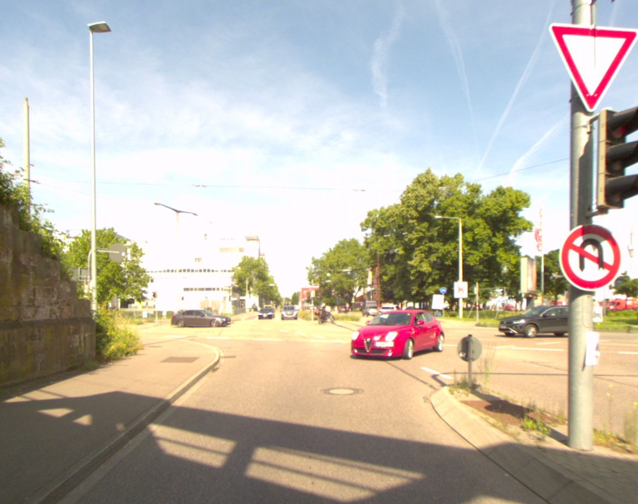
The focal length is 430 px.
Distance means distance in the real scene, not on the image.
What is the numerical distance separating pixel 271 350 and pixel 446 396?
10.0m

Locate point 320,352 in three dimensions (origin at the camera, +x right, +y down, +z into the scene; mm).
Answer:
(4, 3604, 14995)

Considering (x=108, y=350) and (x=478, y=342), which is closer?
(x=108, y=350)

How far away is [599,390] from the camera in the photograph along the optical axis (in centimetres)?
850

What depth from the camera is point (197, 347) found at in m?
17.2

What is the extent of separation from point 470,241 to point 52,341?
60.5 m

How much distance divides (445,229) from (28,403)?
66.3 meters

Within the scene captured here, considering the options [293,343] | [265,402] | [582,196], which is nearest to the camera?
[265,402]

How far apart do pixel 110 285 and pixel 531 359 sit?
2695 inches

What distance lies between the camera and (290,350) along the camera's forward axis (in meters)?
15.8

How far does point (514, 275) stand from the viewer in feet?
218

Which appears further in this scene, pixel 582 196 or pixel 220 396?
pixel 582 196

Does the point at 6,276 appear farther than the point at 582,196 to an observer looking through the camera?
No

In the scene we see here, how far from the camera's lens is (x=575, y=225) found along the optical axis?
133ft

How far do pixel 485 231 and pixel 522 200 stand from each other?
5.62 m

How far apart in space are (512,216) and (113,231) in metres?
62.5

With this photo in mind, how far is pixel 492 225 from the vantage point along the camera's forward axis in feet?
207

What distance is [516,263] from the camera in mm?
61812

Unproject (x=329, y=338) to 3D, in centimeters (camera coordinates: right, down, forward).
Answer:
(47, 436, 2111)

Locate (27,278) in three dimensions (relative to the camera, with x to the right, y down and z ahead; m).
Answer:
(-5.73, 0.52, 7.99)

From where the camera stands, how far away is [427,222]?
64.9 meters

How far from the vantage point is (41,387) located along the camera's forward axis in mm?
7799

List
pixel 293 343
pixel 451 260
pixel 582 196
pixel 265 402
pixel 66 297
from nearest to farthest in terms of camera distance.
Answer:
1. pixel 265 402
2. pixel 66 297
3. pixel 293 343
4. pixel 582 196
5. pixel 451 260
